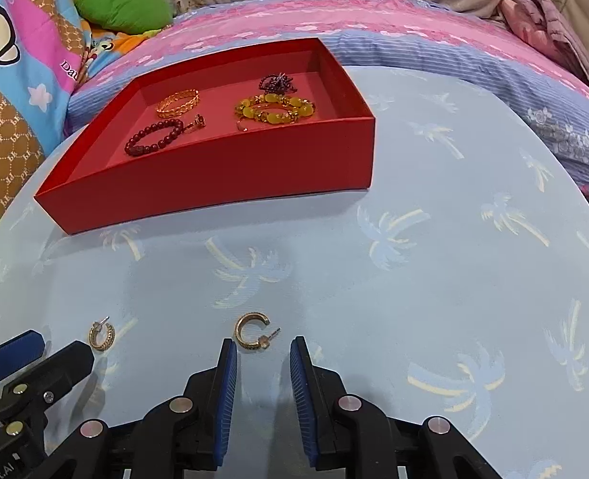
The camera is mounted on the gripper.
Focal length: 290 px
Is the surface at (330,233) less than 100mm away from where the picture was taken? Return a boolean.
false
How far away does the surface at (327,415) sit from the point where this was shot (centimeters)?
Depth: 7.2cm.
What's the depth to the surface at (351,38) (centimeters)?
It's 34.8cm away.
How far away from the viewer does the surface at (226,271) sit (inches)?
6.1in from the camera.
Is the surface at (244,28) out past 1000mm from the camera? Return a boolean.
false
